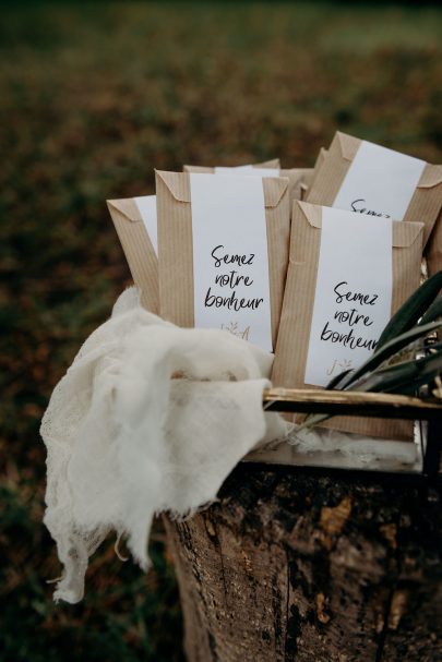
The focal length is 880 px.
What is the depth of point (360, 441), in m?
0.455
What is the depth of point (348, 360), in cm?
46.8
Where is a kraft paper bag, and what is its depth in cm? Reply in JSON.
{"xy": [339, 302], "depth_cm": 47.3}
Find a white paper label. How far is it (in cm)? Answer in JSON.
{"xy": [348, 292], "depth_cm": 47.4}
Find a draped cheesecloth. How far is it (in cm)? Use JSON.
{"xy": [156, 432], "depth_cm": 41.1}
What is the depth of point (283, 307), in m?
0.477
